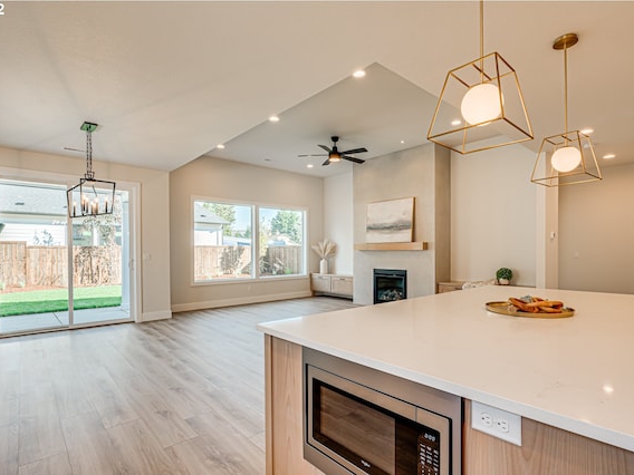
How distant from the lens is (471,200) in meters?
6.37

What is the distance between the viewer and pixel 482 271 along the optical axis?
6178 millimetres

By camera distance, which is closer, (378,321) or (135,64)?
(378,321)

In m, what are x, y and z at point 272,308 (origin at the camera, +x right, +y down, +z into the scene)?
(-0.89, 1.43, 7.09)

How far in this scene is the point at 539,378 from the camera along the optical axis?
92 cm

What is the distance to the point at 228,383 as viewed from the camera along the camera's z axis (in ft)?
10.6

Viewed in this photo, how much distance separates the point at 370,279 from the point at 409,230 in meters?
1.35

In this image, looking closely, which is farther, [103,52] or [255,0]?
[103,52]

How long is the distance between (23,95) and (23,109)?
44 cm

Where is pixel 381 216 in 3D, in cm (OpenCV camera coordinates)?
(127, -41, 700)

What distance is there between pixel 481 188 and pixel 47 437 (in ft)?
21.3

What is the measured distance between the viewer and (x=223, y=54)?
2.55m

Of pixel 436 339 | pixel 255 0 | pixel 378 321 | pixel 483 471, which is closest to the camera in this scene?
pixel 483 471

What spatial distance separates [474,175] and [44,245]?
7.15 m

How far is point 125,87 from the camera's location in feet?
10.0

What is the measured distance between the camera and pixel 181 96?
10.8ft

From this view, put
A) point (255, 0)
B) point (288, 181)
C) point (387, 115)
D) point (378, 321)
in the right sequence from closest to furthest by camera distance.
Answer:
point (378, 321) → point (255, 0) → point (387, 115) → point (288, 181)

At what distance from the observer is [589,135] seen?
4470mm

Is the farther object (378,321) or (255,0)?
(255,0)

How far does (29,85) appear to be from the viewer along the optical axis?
2990 millimetres

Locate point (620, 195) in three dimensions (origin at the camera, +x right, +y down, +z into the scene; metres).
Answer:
(5.60, -0.77, 6.61)

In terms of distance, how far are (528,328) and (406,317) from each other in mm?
509

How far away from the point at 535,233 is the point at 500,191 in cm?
89
